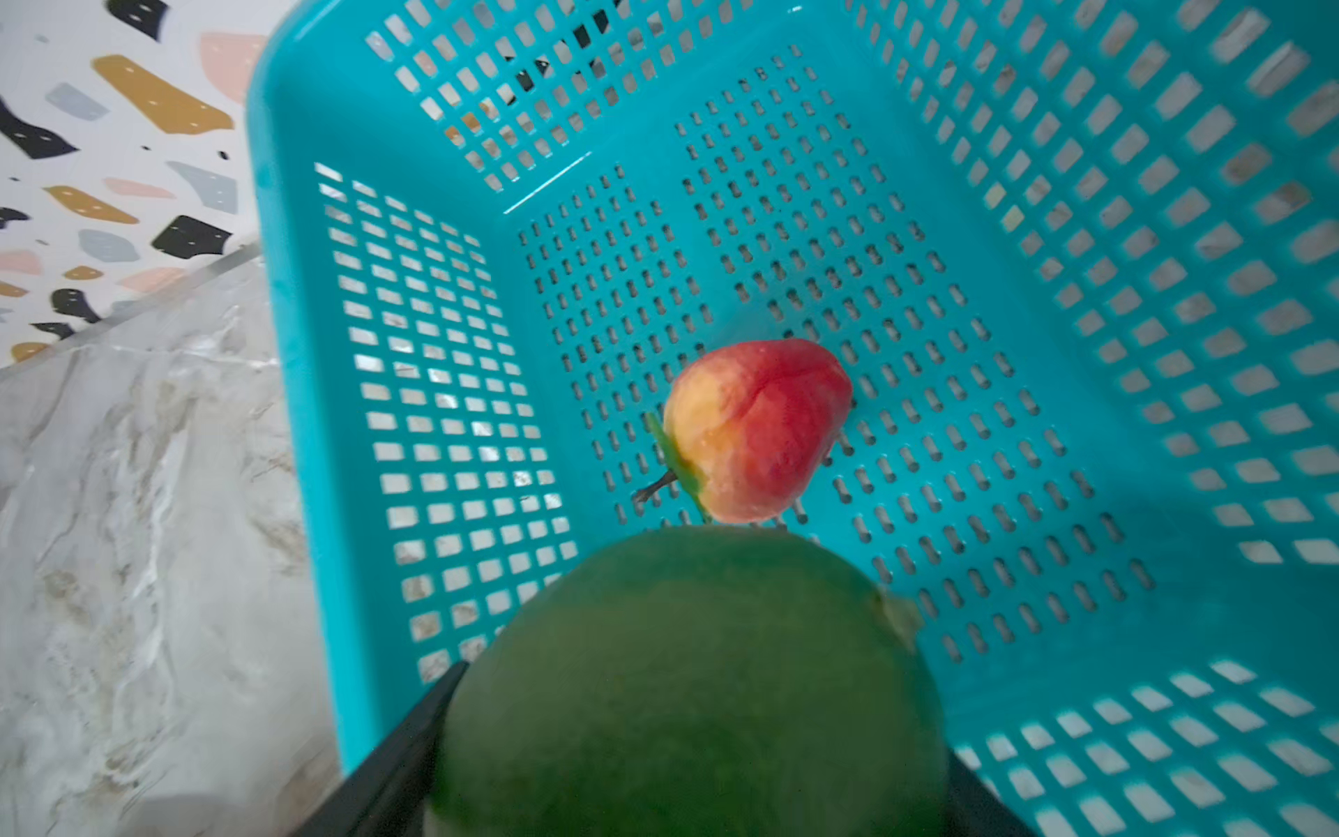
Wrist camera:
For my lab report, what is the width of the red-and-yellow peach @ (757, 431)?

About 69mm across.

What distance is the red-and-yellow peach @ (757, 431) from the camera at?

150mm from the camera.

